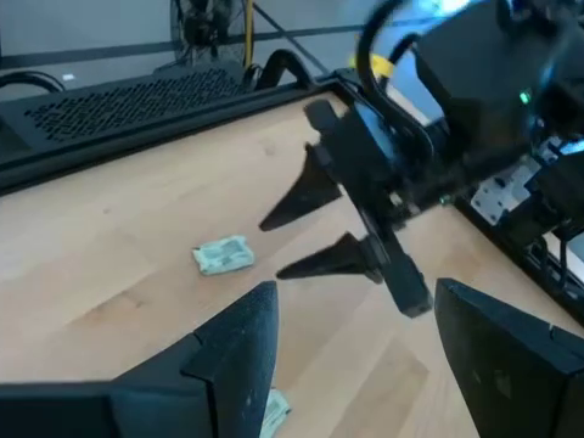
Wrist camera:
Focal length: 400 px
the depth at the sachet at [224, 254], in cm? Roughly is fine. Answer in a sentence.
The sachet at [224, 254] appears at a camera distance of 36 centimeters.
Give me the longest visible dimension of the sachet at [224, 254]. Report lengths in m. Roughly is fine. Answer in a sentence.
In real life, the sachet at [224, 254] is about 0.05 meters long.
